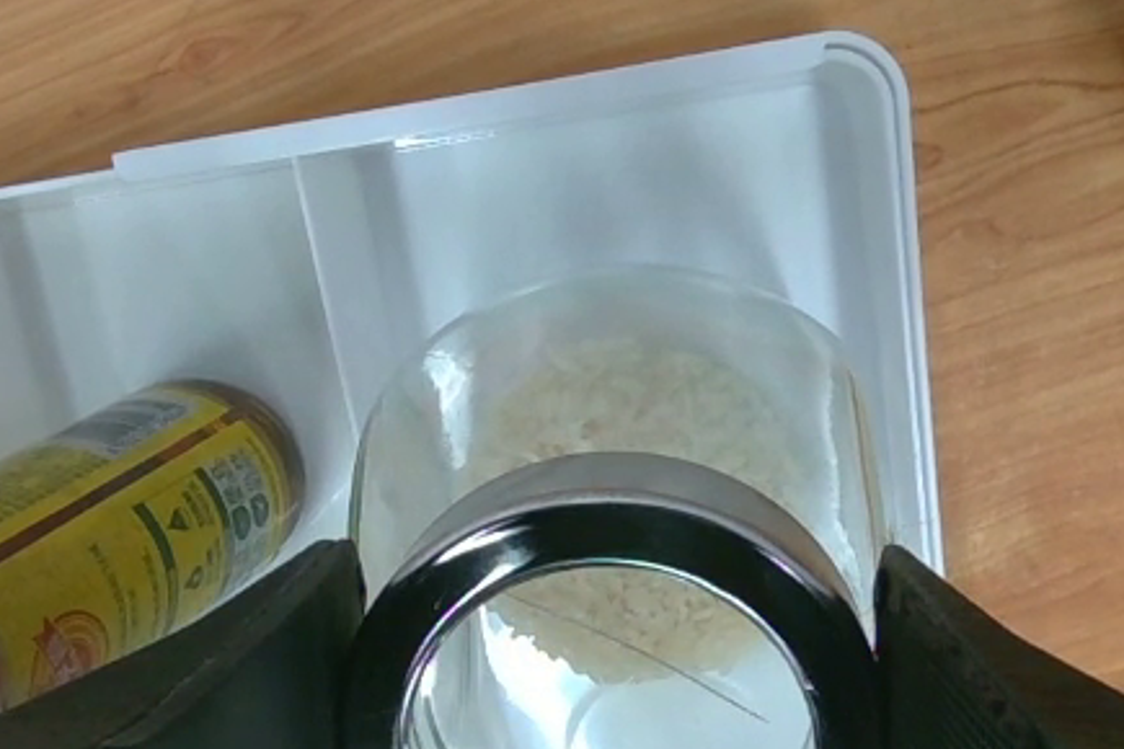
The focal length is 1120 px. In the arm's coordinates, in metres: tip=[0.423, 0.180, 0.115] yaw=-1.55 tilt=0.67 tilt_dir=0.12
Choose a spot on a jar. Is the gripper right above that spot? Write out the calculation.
Jar: pixel (611, 696)
Going straight down, the gripper lands at: (614, 578)
Offset right in the picture ≈ 0.001 m
Offset up in the picture ≈ -0.009 m
Picture right, in the arm's axes = (cos(yaw), sin(yaw)) = (cos(-1.55), sin(-1.55)) = (0.021, -1.000)
Picture up, in the arm's axes = (-sin(yaw), cos(yaw)) = (1.000, 0.021)
Move = offset right × picture right + offset up × picture up = 0.001 × (0.021, -1.000) + (-0.009) × (1.000, 0.021) = (-0.009, -0.001) m
Goal = tip + move = (0.423, 0.180) + (-0.009, -0.001) = (0.414, 0.179) m
Length of the move = √((-0.009)² + (-0.001)²) = 0.009 m
Lined up (within 0.02 m)? 0.009 < 0.02, so yes
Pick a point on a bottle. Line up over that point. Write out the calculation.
Bottle: pixel (55, 561)
Going straight down, the gripper lands at: (614, 578)
Offset right in the picture ≈ -0.081 m
Offset up in the picture ≈ 0.000 m
Picture right, in the arm's axes = (cos(yaw), sin(yaw)) = (cos(-1.55), sin(-1.55)) = (0.021, -1.000)
Picture up, in the arm's axes = (-sin(yaw), cos(yaw)) = (1.000, 0.021)
Move = offset right × picture right + offset up × picture up = -0.081 × (0.021, -1.000) + 0.000 × (1.000, 0.021) = (-0.002, 0.081) m
Goal = tip + move = (0.423, 0.180) + (-0.002, 0.081) = (0.421, 0.261) m
Length of the move = √((-0.002)² + 0.081²) = 0.081 m
Lined up before moving (within 0.02 m)? 0.081 ≥ 0.02, so no
